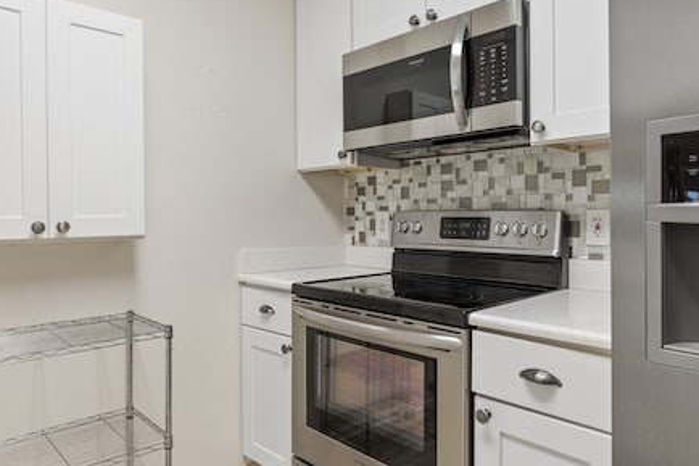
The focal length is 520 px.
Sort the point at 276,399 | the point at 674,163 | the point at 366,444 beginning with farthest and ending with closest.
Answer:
the point at 276,399
the point at 366,444
the point at 674,163

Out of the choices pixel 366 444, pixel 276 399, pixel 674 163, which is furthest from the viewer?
pixel 276 399

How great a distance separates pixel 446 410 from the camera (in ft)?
4.69

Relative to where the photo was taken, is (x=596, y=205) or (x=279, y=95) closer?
(x=596, y=205)

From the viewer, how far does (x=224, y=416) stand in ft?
7.20

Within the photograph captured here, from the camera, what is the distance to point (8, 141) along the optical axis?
1463mm

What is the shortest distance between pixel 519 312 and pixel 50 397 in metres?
1.53

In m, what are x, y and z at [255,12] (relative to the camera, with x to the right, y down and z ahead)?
(-0.42, -0.98, 2.27)

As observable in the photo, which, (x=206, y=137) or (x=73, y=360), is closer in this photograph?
(x=73, y=360)

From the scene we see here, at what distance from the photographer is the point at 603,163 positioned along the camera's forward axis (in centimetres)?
175

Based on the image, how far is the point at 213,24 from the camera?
213 centimetres

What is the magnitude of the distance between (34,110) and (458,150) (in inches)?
58.2

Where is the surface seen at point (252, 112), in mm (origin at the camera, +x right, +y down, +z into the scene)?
(-432, -534, 2268)

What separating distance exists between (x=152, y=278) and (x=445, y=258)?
115cm

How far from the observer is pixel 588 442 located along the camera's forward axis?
1.18 metres

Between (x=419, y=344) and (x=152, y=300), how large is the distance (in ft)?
3.52

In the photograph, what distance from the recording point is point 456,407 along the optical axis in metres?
1.41

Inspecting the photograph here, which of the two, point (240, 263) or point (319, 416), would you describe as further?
point (240, 263)

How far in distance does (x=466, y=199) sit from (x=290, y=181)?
0.81m

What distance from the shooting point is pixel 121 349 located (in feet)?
6.27

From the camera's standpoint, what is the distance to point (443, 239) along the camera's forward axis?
2.12m

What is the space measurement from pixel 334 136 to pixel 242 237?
592 mm

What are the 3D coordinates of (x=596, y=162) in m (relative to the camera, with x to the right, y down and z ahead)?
(0.82, -0.24, 1.76)
